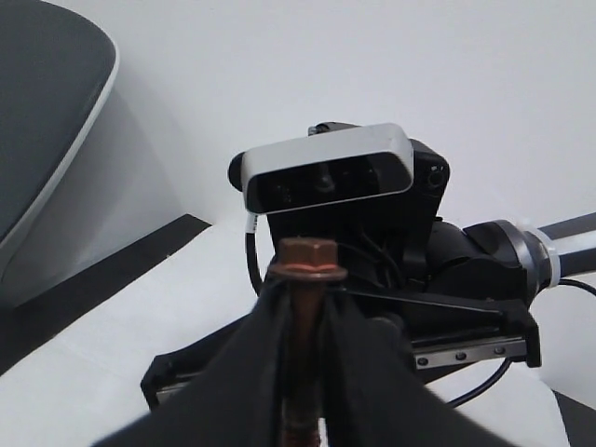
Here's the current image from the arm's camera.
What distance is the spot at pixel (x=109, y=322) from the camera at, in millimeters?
465 millimeters
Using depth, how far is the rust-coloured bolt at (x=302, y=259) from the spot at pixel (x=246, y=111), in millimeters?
602 millimeters
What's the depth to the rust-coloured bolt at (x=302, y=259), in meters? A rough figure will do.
0.10 meters
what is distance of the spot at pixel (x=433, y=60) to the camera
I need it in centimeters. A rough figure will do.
59 centimeters
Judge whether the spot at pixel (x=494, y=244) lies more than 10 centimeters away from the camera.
Yep
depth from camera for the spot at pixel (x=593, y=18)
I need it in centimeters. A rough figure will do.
53 centimeters
